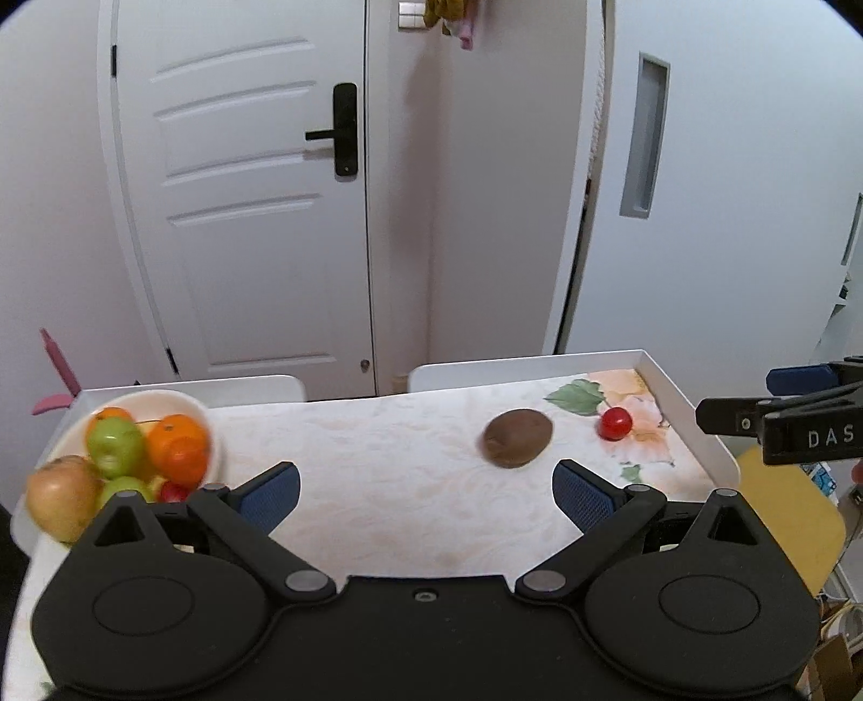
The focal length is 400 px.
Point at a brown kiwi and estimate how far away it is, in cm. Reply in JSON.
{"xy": [517, 437], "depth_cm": 32.6}
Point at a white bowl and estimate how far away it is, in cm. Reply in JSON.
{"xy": [208, 426], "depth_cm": 31.8}
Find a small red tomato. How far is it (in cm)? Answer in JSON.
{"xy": [614, 424], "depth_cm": 35.6}
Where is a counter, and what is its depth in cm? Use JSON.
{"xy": [378, 486], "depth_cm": 32.1}
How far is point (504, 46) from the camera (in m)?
0.445
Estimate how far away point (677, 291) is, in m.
0.484
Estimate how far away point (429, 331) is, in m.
1.414
